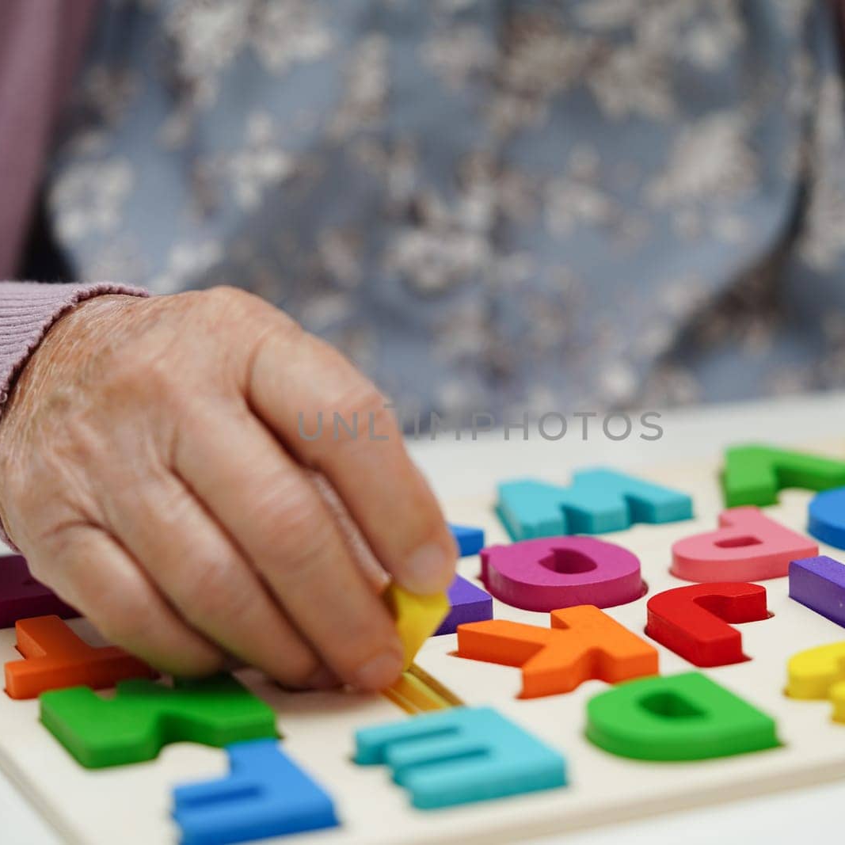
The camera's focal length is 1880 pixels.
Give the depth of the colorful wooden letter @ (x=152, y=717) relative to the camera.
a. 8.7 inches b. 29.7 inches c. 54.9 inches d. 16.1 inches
d. 16.1 inches
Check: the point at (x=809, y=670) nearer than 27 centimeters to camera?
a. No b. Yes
a. No
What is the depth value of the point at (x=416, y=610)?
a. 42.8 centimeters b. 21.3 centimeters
a. 42.8 centimeters
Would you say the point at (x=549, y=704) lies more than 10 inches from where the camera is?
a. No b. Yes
b. Yes
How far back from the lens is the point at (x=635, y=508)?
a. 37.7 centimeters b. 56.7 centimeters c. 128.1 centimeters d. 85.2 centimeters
b. 56.7 centimeters
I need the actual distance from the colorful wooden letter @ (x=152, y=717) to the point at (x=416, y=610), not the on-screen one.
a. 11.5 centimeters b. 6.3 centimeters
b. 6.3 centimeters
